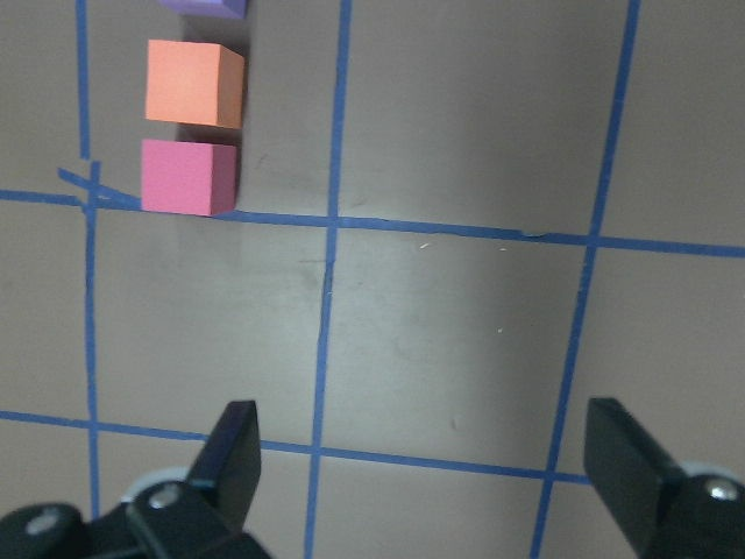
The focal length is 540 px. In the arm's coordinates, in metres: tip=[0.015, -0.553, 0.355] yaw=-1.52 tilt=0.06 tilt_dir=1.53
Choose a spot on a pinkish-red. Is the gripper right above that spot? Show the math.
Pinkish-red: at (190, 177)
Spot straight below the gripper: (424, 243)
Gap right in the image ≈ -0.193 m
Gap up in the image ≈ 0.064 m
Image right, in the arm's axes = (cos(yaw), sin(yaw)) = (cos(-1.52), sin(-1.52)) = (0.051, -0.999)
Image up, in the arm's axes = (-sin(yaw), cos(yaw)) = (0.999, 0.051)
Move = gap right * image right + gap up * image up = -0.193 * (0.051, -0.999) + 0.064 * (0.999, 0.051) = (0.054, 0.196) m
Goal = tip + move = (0.015, -0.553) + (0.054, 0.196) = (0.069, -0.357) m
Distance to move = sqrt(0.054^2 + 0.196^2) = 0.203 m
Lined up (within 0.02 m)? 0.203 >= 0.02, so no
